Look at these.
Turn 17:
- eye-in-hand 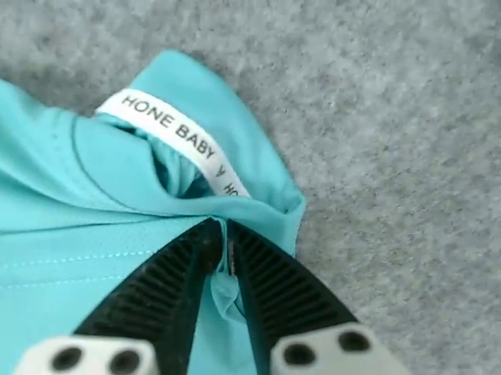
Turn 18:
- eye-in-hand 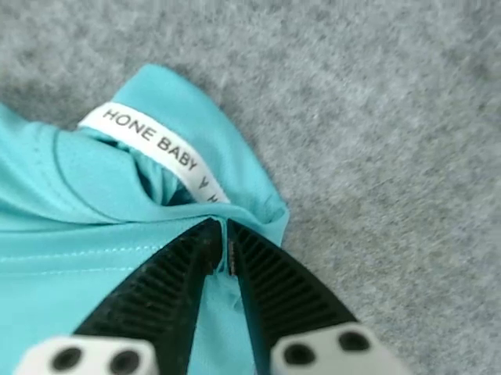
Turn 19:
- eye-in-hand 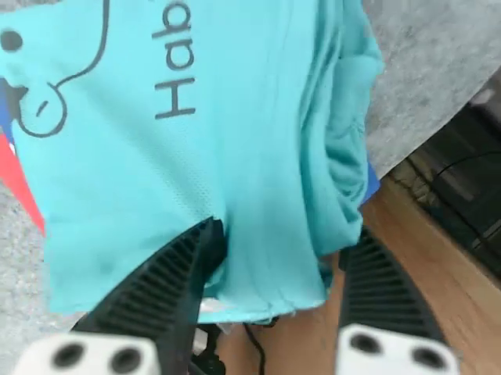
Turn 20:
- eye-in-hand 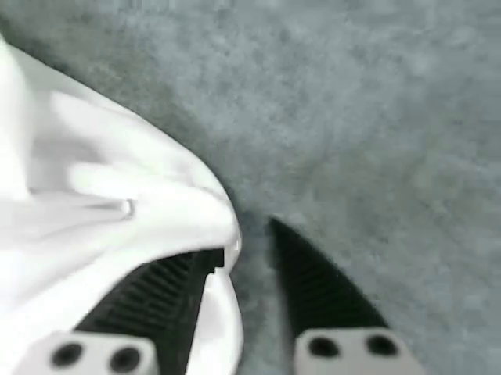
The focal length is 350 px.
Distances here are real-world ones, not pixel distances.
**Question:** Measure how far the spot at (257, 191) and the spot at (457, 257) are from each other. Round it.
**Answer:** 9 centimeters

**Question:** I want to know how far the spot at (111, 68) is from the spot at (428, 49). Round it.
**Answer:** 11 centimeters

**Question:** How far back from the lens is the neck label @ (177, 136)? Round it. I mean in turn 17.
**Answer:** 11 centimeters

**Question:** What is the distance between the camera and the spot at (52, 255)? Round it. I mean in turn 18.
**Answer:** 12 centimeters

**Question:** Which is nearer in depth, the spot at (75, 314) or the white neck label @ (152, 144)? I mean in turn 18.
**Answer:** the white neck label @ (152, 144)

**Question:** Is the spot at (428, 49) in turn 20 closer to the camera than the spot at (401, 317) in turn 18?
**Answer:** yep

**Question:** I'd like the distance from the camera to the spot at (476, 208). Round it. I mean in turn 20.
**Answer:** 14 centimeters

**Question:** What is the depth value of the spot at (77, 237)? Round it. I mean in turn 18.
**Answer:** 12 centimeters

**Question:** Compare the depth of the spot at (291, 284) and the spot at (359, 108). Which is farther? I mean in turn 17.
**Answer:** the spot at (359, 108)

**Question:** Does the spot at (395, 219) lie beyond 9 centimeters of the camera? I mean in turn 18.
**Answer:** yep

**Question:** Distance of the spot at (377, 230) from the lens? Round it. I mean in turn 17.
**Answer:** 14 centimeters

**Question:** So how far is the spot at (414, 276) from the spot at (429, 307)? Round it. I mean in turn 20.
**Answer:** 2 centimeters

